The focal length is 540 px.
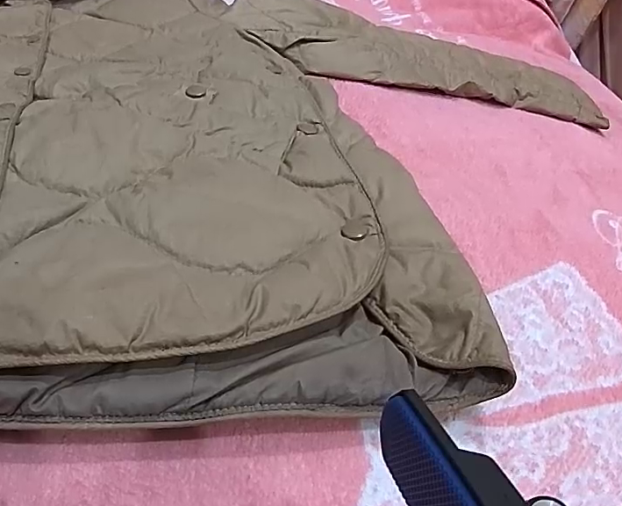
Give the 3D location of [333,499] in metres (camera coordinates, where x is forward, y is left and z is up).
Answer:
(0.184, -0.012, -0.088)

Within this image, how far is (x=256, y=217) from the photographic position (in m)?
0.245

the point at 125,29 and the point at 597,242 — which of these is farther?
the point at 125,29

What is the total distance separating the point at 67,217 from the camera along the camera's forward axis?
0.219 metres

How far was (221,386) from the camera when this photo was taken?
0.185 metres

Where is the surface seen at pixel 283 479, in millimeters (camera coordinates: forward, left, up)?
(185, 7, -81)

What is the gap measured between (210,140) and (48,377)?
0.167 metres

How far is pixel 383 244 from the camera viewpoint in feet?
0.842

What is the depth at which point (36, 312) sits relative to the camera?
172 millimetres

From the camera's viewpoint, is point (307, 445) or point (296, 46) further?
point (296, 46)

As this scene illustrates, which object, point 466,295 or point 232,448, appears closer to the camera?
point 232,448

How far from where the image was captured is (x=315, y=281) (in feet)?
0.724

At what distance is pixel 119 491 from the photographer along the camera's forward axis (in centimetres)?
16.7

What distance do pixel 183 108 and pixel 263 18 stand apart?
0.221 m

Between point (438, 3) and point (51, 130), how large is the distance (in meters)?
0.691

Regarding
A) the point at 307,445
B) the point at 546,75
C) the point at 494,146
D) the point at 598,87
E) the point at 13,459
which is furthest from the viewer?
the point at 598,87

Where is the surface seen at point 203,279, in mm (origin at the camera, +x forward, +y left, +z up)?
(206, 41, -10)

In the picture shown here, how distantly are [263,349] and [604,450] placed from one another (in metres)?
0.179

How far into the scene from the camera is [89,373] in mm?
174

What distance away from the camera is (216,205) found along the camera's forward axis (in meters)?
0.245

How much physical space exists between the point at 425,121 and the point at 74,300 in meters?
0.345

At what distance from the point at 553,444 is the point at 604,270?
0.160 metres

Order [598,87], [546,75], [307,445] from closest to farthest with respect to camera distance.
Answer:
[307,445] → [546,75] → [598,87]
